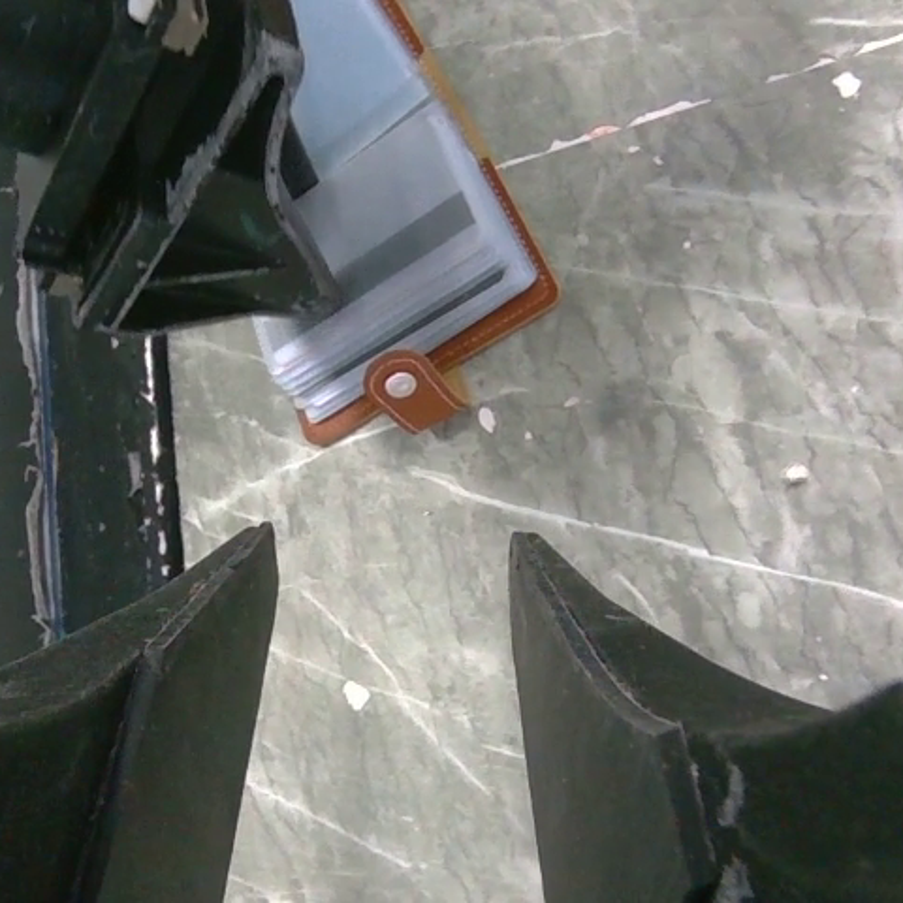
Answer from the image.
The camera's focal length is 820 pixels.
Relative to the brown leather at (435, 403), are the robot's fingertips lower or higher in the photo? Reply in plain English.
The robot's fingertips are lower in the photo.
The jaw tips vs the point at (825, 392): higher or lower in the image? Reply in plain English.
The jaw tips are lower in the image.
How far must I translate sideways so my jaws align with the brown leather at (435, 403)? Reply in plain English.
0.4 inches to the right, roughly.
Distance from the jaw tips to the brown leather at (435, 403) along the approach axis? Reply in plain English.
3.7 inches in the pointing direction.
